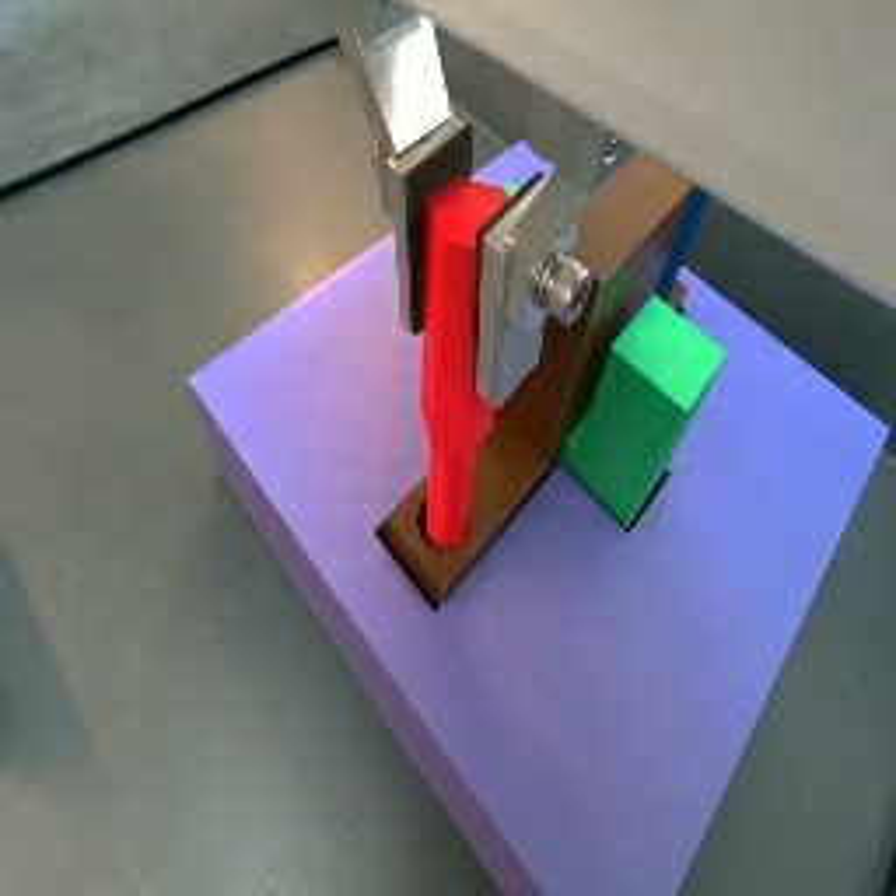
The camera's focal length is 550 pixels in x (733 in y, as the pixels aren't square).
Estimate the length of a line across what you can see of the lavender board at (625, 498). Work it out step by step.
Actual size ≈ 23.8 cm
Edges: (362, 680), (809, 372)
Apparent size = √((809 - 362)² + (680 - 372)²) = 543 px
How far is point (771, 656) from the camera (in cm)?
19.9
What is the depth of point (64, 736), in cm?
21.8
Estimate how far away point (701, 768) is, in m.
0.180
